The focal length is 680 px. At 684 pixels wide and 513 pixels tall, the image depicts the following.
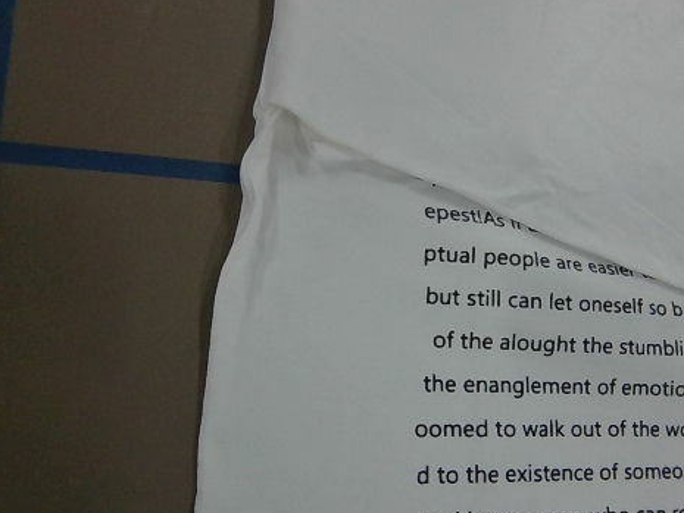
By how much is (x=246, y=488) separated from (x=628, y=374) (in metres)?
0.216

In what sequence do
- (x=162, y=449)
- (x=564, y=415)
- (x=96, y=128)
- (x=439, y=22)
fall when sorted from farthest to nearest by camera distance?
(x=439, y=22), (x=564, y=415), (x=96, y=128), (x=162, y=449)

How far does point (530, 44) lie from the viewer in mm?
401

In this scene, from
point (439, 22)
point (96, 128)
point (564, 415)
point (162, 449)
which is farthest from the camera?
point (439, 22)

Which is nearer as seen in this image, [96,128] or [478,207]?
[96,128]

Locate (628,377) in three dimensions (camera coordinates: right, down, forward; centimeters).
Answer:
(15.9, 6.7, 37.3)

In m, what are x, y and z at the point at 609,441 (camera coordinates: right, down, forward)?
(0.145, 0.100, 0.364)

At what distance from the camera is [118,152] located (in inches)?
13.05

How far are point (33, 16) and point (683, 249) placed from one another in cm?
37.2

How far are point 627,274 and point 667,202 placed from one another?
0.053 metres

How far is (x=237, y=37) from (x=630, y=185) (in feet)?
0.779

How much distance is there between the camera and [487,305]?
14.24 inches

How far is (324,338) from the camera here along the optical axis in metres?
0.337

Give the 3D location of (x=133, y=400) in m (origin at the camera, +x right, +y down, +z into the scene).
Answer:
(-0.094, 0.065, 0.310)

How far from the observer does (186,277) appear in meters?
0.328

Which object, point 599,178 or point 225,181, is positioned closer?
point 225,181

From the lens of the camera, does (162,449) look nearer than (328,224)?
Yes

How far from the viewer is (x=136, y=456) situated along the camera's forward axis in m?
0.306

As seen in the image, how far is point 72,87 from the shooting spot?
33.2 cm

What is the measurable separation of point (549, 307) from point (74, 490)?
0.251 meters

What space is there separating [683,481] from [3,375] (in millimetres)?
350

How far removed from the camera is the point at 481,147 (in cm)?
37.9

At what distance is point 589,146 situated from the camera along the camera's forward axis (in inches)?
15.60
